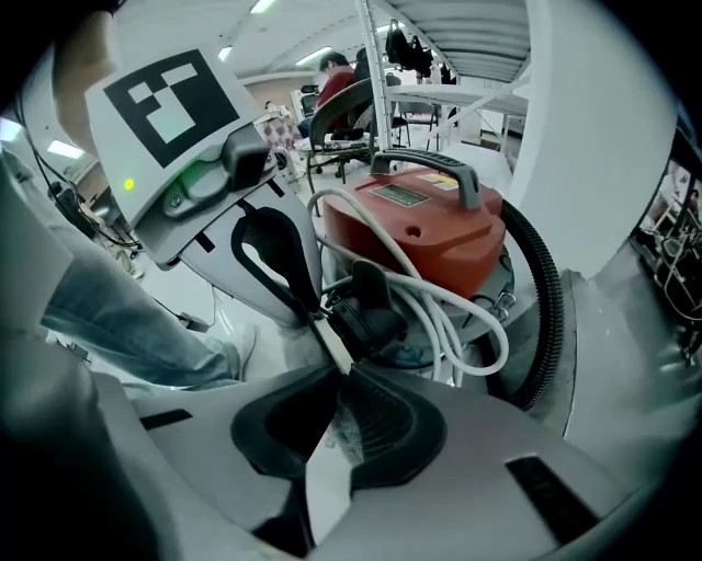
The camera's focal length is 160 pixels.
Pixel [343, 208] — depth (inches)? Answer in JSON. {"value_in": 6.0}
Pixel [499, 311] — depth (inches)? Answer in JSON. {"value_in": 6.6}
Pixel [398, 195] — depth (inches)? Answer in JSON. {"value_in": 6.6}
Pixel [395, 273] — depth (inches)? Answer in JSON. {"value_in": 4.7}
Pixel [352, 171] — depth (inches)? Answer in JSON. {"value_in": 54.1}
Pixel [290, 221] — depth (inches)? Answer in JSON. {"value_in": 4.9}
